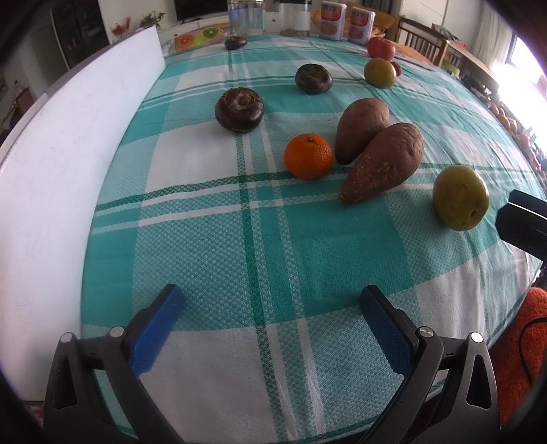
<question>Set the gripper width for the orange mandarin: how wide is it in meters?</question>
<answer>0.034 m</answer>
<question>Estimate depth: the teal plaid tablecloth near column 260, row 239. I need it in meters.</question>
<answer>0.125 m</answer>
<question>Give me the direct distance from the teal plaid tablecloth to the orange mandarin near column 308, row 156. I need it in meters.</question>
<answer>0.061 m</answer>
